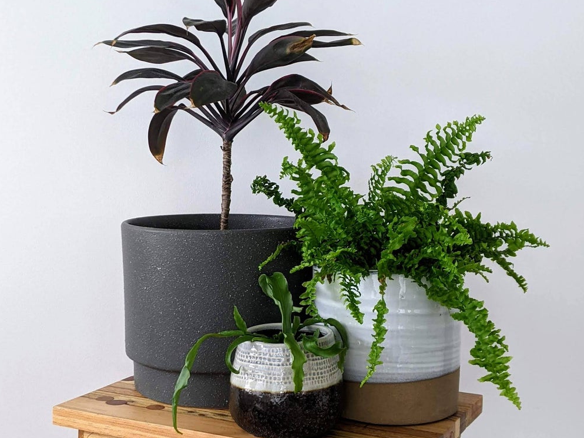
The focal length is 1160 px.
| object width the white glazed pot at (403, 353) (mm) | 143 |
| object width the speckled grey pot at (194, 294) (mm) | 156 |
